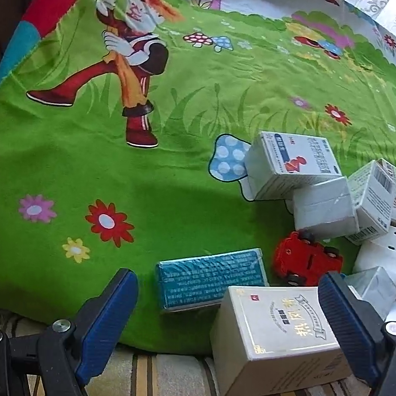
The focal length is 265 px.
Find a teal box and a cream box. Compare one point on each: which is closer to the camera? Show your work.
Teal box: at (210, 285), depth ≈ 15.1 cm
Cream box: at (274, 336), depth ≈ 11.6 cm
Depths: 11.6 < 15.1
Answer: cream box
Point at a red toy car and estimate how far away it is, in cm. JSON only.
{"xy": [304, 257], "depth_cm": 17.6}
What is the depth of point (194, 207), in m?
0.197
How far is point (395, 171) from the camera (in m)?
0.279
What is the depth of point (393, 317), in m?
0.159
